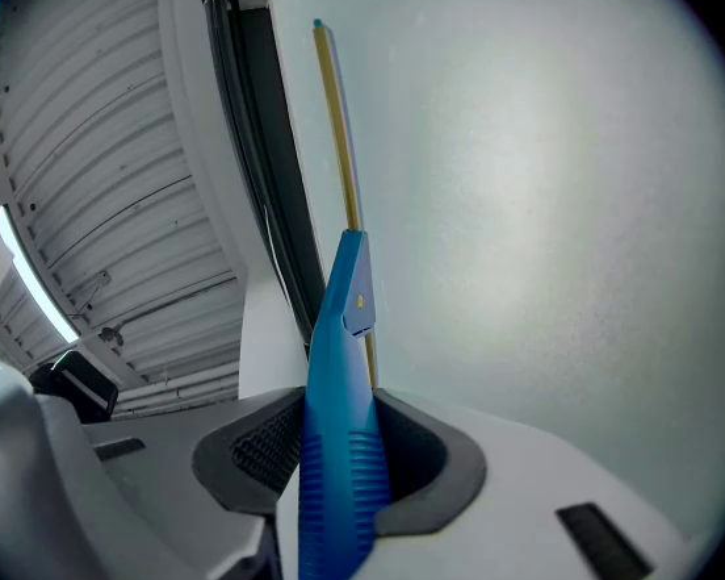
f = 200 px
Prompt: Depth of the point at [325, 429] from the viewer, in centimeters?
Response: 6.9 cm

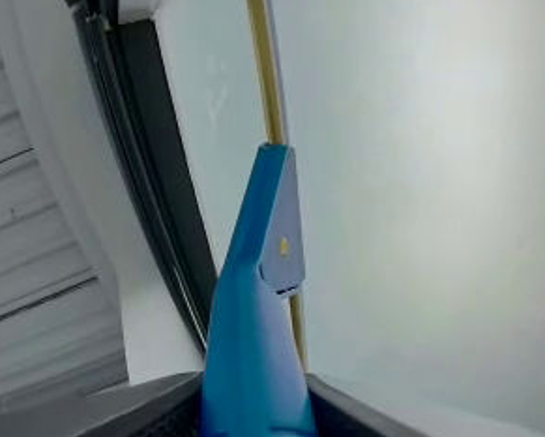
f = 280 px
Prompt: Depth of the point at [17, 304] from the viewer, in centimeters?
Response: 126.0 cm

